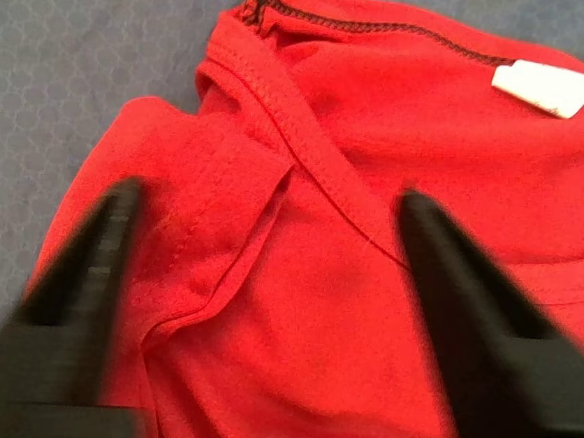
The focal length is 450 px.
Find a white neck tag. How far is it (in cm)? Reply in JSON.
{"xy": [545, 86], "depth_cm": 15.7}
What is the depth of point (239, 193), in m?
0.133
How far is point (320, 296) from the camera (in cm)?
14.7
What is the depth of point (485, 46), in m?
0.161
